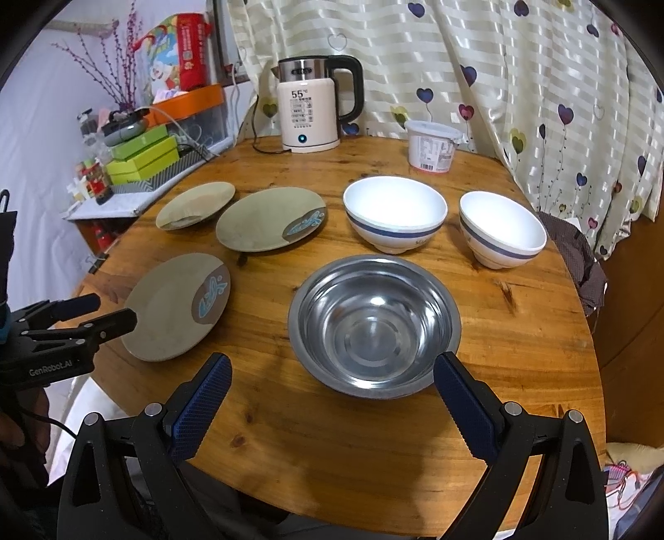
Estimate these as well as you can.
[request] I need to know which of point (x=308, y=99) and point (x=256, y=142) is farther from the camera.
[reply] Checking point (x=308, y=99) against point (x=256, y=142), the farther from the camera turns out to be point (x=256, y=142).
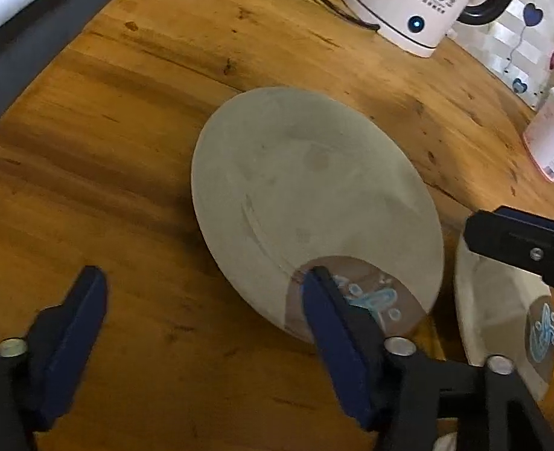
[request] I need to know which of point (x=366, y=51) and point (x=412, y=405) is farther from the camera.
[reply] Checking point (x=366, y=51) against point (x=412, y=405), the farther from the camera turns out to be point (x=366, y=51).
